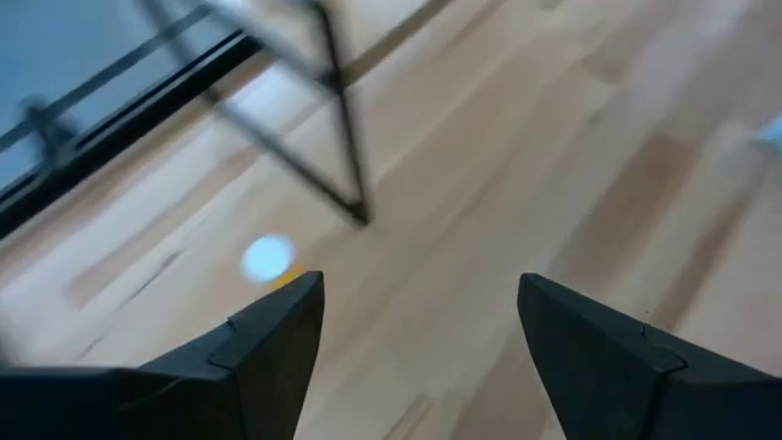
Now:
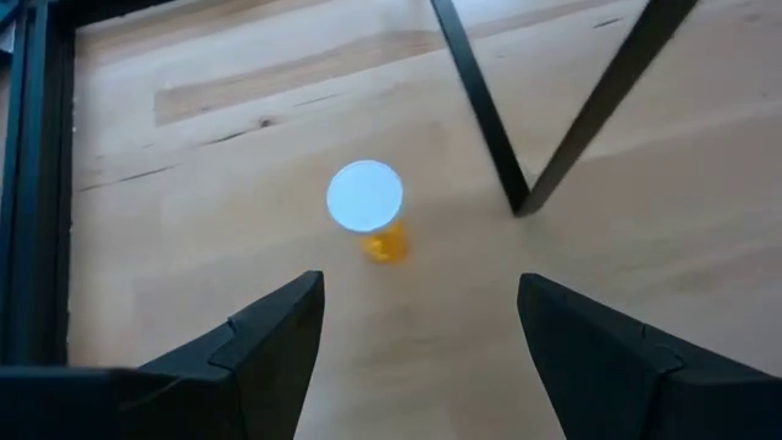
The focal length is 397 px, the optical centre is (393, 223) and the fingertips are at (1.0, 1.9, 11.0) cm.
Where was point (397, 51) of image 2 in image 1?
[236, 168]
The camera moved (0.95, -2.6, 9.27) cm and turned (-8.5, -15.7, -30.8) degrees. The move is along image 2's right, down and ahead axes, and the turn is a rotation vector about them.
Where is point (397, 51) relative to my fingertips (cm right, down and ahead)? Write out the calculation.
Match in image 1: (236, 168)
Lens distortion: small
Corrected for the turn = (236, 168) rotated by (8.5, 15.7, 30.8) degrees = (407, 69)
Parallax in y = 69 - 51 = 18 px
Pixels from centre = 69 - 223 = -154 px
Depth = (focal length * move down - pixels from centre * move ahead) / parallax = (397 * (-2.6) - (-154) * 9.27) / 18 = (-1032.2 - (-1427.58)) / 18 = 395.38 / 18 = 22.0 cm
Right of the camera = (x - centre x) * depth / focal length = (397 - 393) * 22.0 / 397 = 0.2 cm
Down from the camera = (y - centre y) * depth / focal length = (51 - 223) * 22.0 / 397 = -9.5 cm
From the fingertips = (right, down, depth) - fingertips = (0.2, -9.5, 22.0) - (1.0, 1.9, 11.0) = (-0.8, -11.4, 11.0) cm
Between the fingers? no
